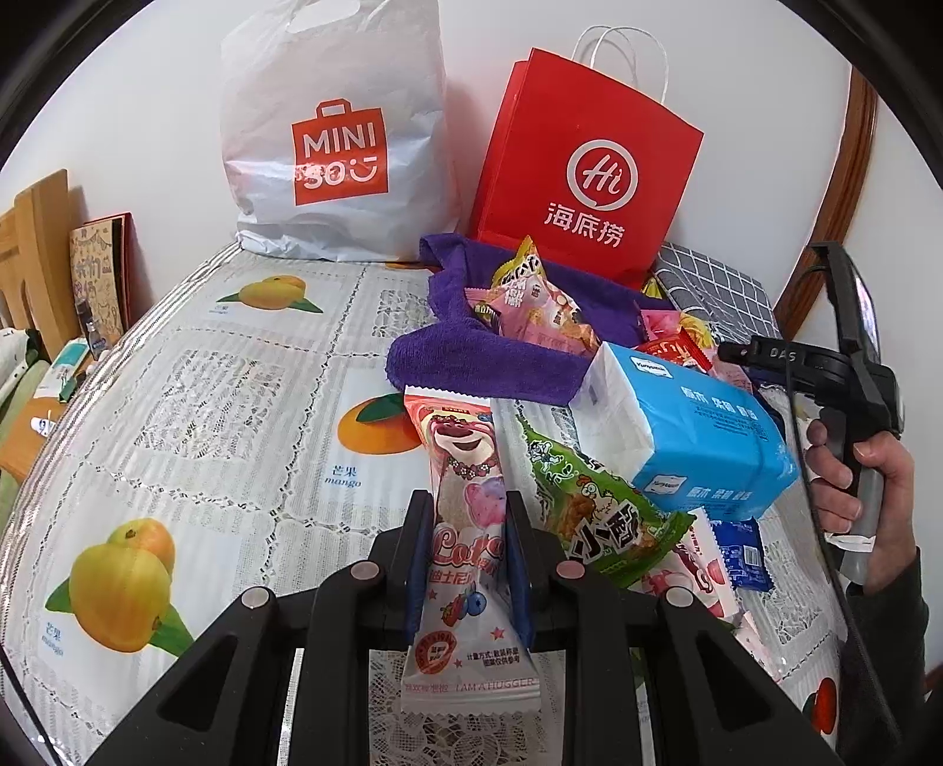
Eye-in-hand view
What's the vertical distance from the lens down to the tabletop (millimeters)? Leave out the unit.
138

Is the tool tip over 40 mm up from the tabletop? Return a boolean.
False

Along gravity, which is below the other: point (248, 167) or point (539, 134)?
point (248, 167)

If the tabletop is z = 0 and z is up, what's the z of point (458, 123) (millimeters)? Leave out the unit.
163

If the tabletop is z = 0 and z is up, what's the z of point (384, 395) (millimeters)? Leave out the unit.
0

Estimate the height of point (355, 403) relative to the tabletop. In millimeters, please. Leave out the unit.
0

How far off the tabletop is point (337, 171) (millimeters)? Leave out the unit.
93

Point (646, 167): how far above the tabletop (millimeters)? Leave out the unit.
184

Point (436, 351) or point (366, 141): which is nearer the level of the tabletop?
point (436, 351)

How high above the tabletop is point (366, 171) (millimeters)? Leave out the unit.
95

